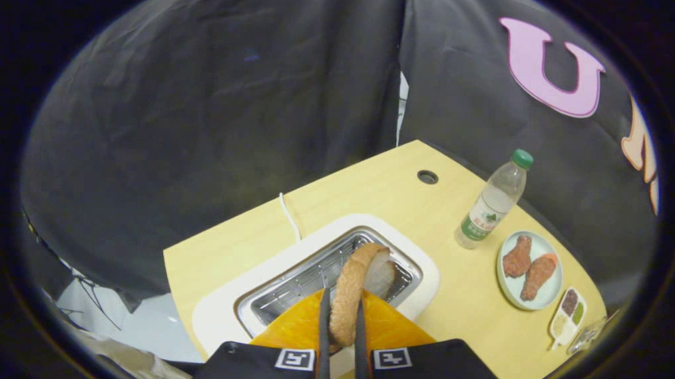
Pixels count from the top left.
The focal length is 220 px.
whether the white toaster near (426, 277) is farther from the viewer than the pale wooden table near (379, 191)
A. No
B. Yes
A.
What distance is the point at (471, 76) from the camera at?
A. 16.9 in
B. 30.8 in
A.
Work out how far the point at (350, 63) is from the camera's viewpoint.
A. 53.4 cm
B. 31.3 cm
A.
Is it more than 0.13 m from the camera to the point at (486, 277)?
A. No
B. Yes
B.
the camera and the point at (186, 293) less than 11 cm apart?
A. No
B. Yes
A.
